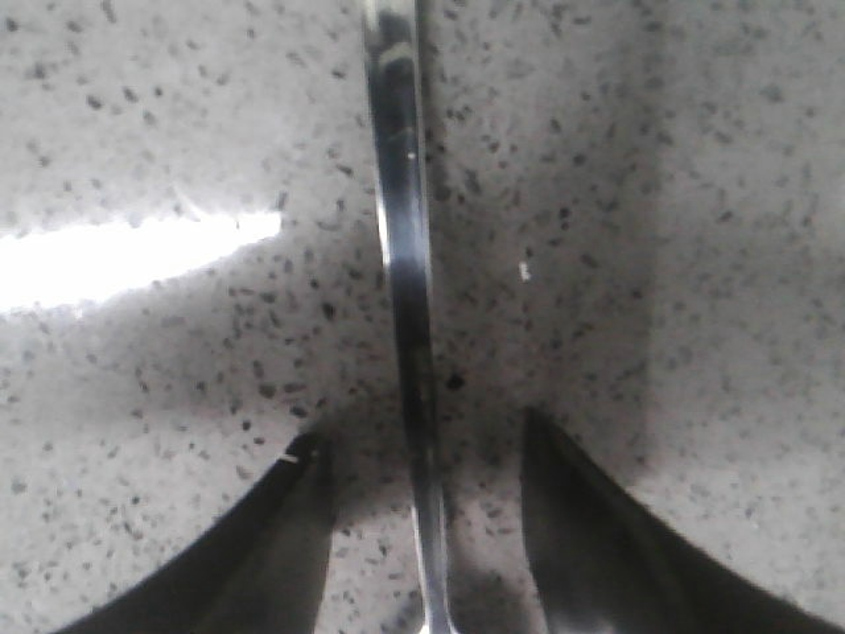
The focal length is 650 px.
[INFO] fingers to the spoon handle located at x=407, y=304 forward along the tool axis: 1.0 cm
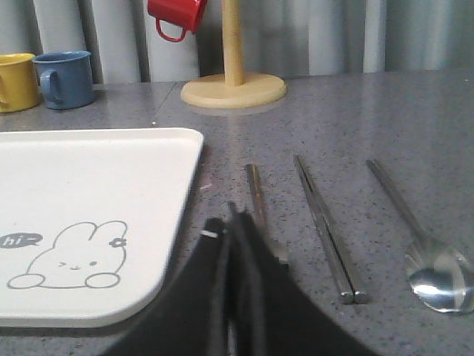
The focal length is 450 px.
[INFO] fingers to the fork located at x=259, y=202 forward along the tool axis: 20.3 cm
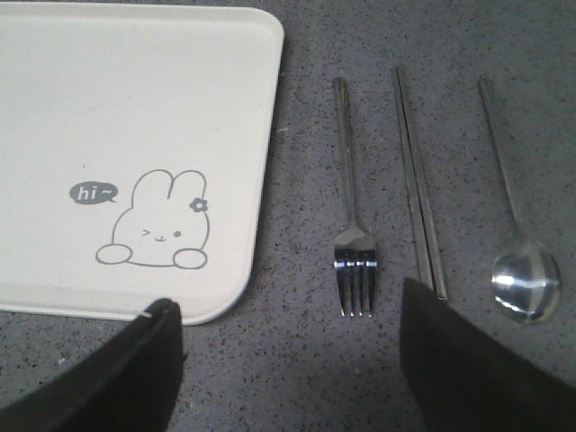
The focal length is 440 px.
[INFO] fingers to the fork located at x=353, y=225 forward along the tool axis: 15.1 cm
